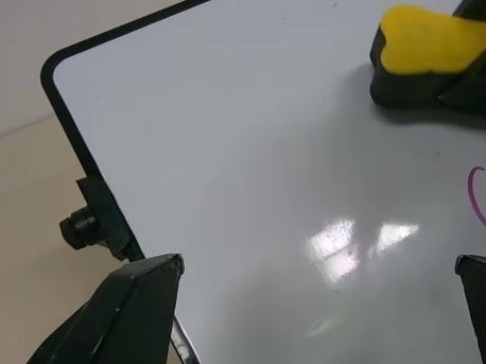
Find the black knob in the camera frame (x right, y down, z forward) and report its coordinates in centimetres.

-7.2, -0.2, 14.9

Compute the position of the eraser relative to the camera in centimetres. Axis convention: x right, y down, z forward.

5.2, -6.7, 15.0

